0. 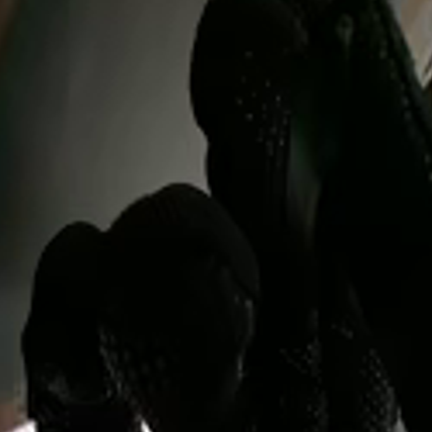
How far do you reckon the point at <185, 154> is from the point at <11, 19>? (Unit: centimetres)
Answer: 8.1cm
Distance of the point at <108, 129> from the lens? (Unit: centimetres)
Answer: 11.9cm
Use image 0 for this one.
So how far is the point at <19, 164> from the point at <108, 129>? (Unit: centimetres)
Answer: 2.6cm
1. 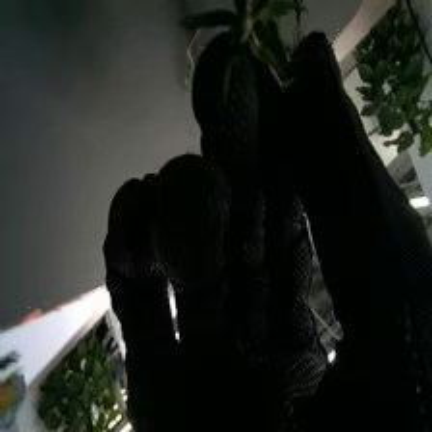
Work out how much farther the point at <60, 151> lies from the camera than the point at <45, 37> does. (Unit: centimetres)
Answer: 3.4cm
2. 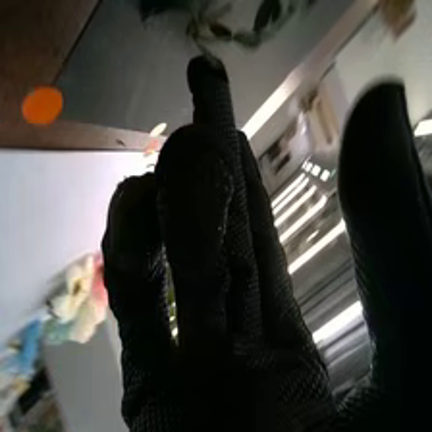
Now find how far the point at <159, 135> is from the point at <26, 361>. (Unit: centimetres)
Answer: 26.4cm
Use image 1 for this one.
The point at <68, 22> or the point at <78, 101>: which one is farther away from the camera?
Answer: the point at <78, 101>
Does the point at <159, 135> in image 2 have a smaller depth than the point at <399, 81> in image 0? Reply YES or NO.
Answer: NO
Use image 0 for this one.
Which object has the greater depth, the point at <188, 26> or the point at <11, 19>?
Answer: the point at <188, 26>
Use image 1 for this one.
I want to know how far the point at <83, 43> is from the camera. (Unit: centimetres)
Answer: 8.3cm
